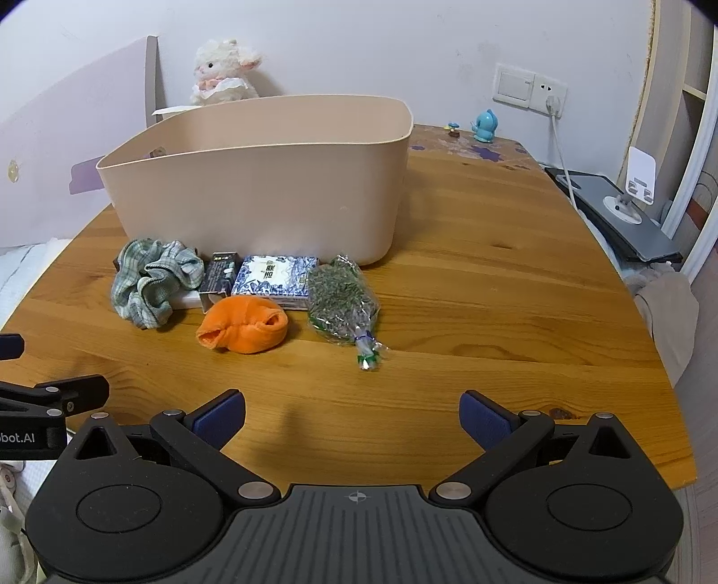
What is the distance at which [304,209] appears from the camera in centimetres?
24.0

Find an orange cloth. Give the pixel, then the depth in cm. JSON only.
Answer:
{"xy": [244, 330], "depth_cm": 22.2}

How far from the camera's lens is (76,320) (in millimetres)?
250

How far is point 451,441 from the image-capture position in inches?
7.47

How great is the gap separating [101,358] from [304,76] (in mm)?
682

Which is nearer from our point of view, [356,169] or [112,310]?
[356,169]

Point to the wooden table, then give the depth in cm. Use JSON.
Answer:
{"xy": [493, 292], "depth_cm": 28.1}

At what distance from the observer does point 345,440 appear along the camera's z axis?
19.0cm

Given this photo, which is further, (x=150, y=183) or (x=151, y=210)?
(x=151, y=210)

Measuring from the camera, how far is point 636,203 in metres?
0.525

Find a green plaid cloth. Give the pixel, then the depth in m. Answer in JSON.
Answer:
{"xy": [150, 280], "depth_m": 0.215}

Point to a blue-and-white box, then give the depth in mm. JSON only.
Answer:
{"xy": [276, 280], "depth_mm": 252}

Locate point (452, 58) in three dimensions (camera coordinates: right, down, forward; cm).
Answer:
(19.7, -53.8, 53.1)

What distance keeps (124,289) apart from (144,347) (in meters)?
0.050

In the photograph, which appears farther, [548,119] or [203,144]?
[548,119]

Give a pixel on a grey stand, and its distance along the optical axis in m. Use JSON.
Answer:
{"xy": [619, 210], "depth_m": 0.511}

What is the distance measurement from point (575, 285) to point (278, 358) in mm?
294

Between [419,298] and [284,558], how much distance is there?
247 mm

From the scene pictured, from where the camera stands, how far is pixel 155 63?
529 mm

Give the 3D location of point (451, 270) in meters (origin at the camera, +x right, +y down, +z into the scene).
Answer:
(0.086, -0.041, 0.300)

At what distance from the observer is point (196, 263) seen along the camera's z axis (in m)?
0.253

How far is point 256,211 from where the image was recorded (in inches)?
9.49

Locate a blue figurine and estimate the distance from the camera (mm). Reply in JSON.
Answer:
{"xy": [486, 126], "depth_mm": 567}
